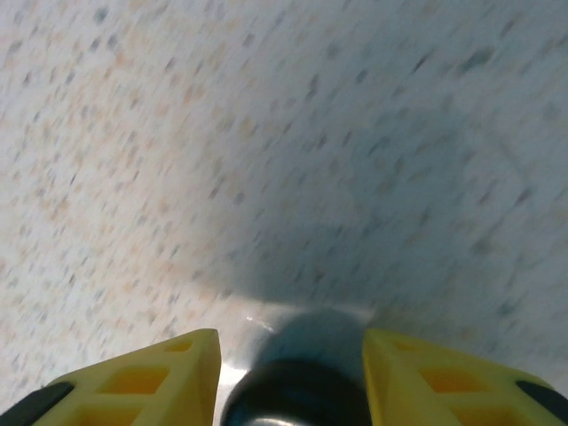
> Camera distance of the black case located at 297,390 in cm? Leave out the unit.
9.4
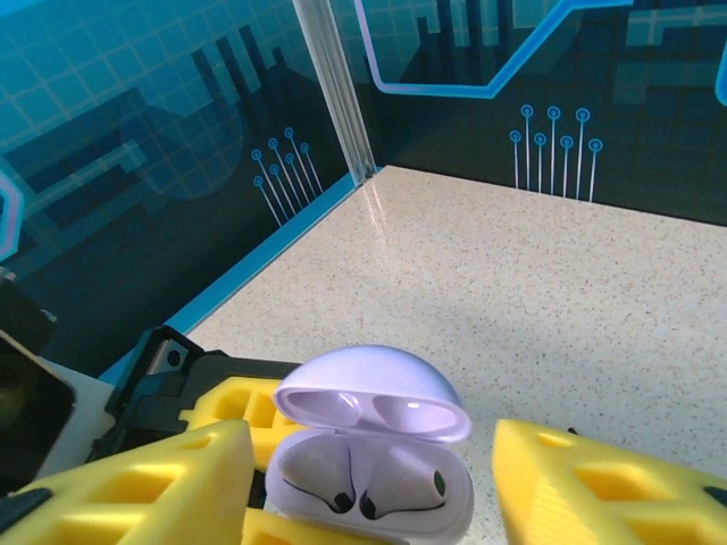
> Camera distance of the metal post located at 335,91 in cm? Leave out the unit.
78.1
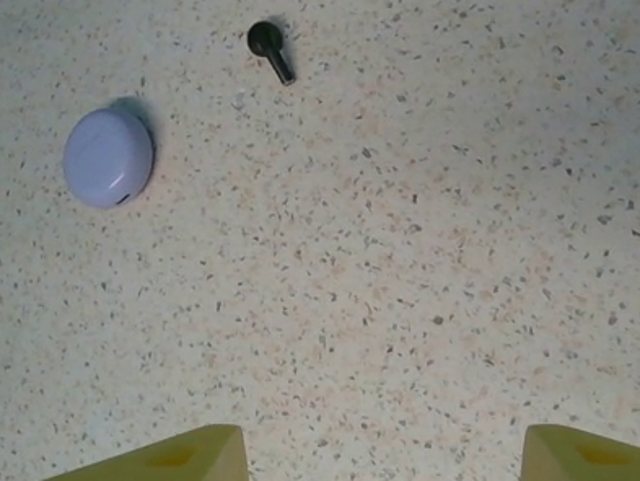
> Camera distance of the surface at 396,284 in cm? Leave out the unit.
25.1
